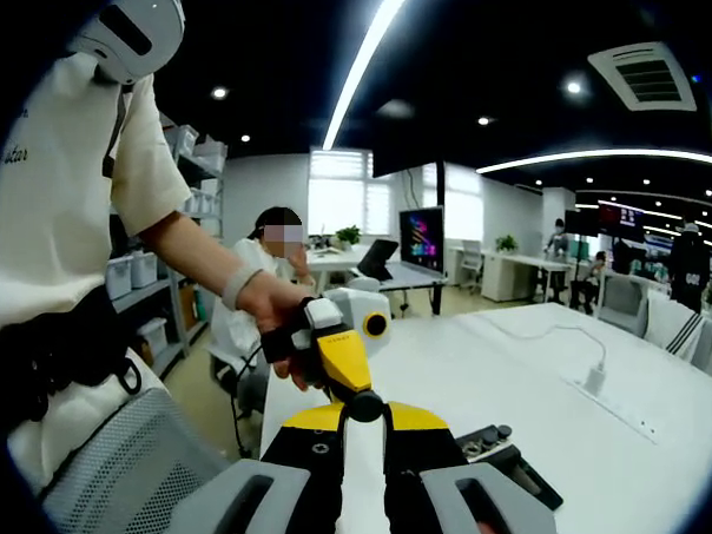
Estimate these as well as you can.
the depth at the small dark knob located at (361, 406)? Answer: 0.4 feet
Estimate the distance between the camera and the vise located at (516, 459). Answer: 0.6 feet
Of the spot at (329, 439) and the spot at (455, 270), which has the smaller depth? Answer: the spot at (329, 439)
How far is the spot at (485, 334) from me, looking through this camera? Answer: 2.0 feet
Compute the depth of the spot at (246, 164) in camera coordinates. Answer: 12.6 feet
For this photo, is the spot at (519, 158) or the spot at (521, 236) closer to the camera? Answer: the spot at (519, 158)
Could you estimate how far the spot at (348, 222) is from the camera? Answer: 14.2 feet
